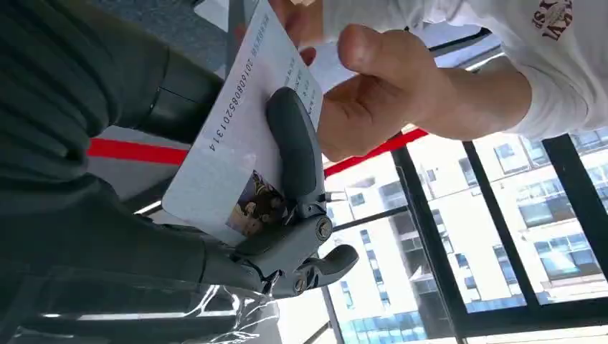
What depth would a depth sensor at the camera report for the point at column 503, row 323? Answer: 8.8 feet
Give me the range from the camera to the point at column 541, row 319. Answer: 8.3 feet
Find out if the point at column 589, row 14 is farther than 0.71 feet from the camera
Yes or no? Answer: Yes
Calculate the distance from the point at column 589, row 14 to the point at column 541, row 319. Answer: 9.5 feet
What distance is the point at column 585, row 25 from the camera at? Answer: 1.7 feet
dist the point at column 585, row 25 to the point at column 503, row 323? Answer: 9.6 feet
